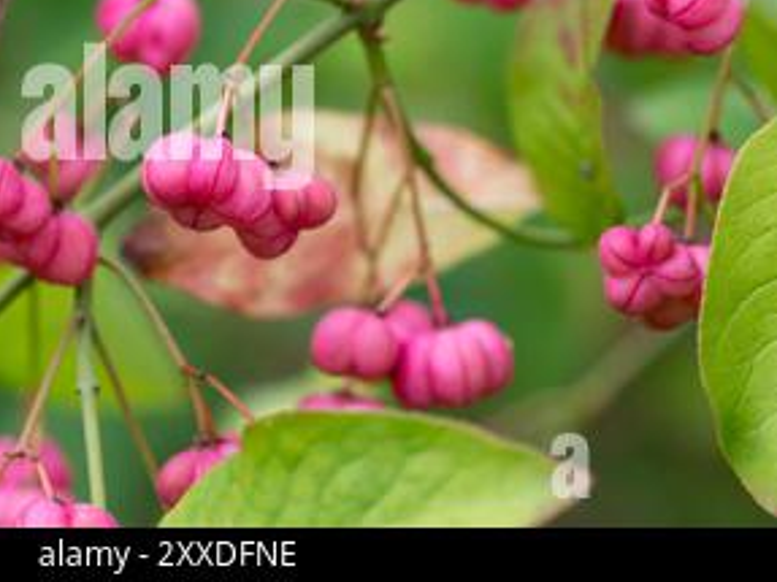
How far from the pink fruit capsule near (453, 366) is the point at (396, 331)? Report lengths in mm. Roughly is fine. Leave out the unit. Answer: 9
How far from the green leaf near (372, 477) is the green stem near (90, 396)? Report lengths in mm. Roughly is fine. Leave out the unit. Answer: 48
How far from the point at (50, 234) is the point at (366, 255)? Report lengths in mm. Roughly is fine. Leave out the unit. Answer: 56
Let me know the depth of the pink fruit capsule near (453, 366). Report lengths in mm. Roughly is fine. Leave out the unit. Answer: 352
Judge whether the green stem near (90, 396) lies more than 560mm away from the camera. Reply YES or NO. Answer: NO
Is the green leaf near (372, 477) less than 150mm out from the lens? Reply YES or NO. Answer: NO
